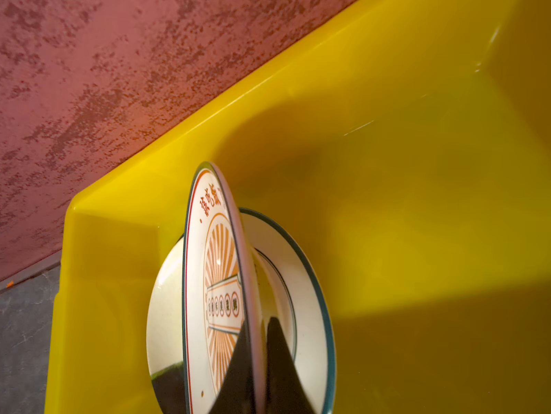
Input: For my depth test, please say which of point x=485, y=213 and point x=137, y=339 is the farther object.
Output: point x=137, y=339
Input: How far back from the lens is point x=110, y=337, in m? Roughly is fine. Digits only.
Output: 0.19
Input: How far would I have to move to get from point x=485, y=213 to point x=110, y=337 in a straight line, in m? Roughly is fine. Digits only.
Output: 0.30
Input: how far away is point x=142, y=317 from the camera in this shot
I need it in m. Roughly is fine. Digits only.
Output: 0.23
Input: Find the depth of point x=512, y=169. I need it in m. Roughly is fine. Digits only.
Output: 0.16
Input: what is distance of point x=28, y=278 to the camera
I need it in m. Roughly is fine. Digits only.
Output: 0.43
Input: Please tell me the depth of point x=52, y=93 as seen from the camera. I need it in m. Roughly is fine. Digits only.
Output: 0.15
